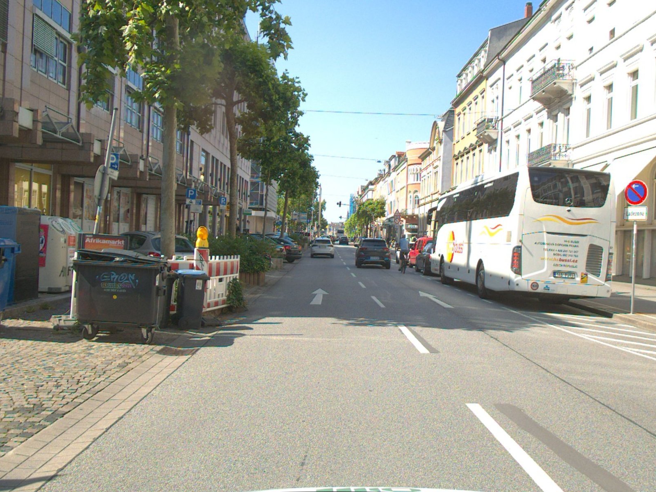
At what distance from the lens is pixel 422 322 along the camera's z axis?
12144mm

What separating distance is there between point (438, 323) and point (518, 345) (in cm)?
250

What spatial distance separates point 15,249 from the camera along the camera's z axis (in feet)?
32.3

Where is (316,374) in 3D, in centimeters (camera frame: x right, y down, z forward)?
(-13, 140, 759)

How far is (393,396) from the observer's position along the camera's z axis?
670cm

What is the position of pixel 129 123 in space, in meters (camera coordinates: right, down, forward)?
(-10.72, -6.32, 35.78)

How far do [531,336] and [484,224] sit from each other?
8634 mm

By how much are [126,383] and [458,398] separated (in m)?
3.44

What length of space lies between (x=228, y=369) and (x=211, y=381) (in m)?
0.72

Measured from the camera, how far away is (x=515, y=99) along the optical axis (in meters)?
44.7

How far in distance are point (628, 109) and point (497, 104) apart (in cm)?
2251

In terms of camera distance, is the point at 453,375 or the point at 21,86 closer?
the point at 453,375

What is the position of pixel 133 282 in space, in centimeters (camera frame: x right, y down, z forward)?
(-272, 49, 930)

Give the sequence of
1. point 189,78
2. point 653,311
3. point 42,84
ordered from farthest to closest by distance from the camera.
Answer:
point 42,84 → point 653,311 → point 189,78

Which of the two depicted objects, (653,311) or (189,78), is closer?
(189,78)

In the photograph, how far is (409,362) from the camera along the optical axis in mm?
8357

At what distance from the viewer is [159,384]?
701 centimetres

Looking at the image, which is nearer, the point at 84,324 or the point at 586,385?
the point at 586,385

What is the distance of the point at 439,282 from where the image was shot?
25350mm

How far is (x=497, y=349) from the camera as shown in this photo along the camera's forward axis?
937 centimetres

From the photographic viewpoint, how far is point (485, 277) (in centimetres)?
1896

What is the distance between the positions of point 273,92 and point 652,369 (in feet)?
48.9

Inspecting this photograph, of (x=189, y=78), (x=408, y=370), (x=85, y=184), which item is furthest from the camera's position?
(x=85, y=184)
